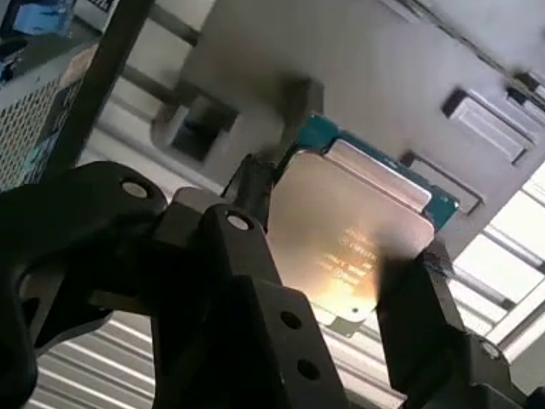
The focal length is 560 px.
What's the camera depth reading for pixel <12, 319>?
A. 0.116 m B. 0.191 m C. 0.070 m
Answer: C
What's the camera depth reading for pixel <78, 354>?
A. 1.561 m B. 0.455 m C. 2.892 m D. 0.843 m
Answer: B
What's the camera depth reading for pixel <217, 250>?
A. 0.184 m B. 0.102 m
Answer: B
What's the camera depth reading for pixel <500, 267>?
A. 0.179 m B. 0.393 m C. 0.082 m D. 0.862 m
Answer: B
